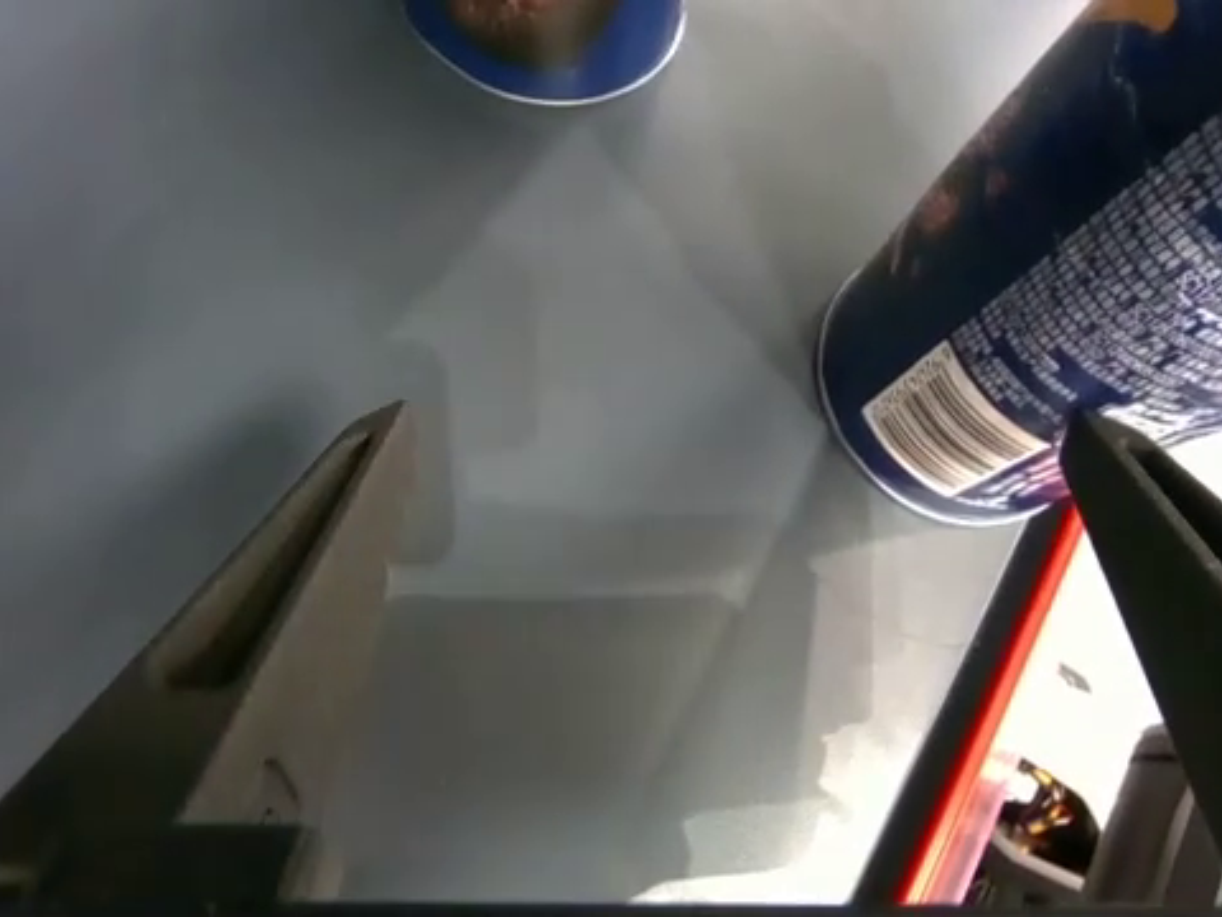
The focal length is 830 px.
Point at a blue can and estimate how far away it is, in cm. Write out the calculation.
Position in the image: (551, 52)
Edge pixels: (434, 53), (673, 53)
Apparent span = 673 − 434 = 239 px
Real span ≈ 5.4 cm
Distance = focal length × real span ÷ apparent span = 830 × 5.4 ÷ 239 = 18.8 cm
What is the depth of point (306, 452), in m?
0.15
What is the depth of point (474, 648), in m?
0.15
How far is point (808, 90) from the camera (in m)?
0.20
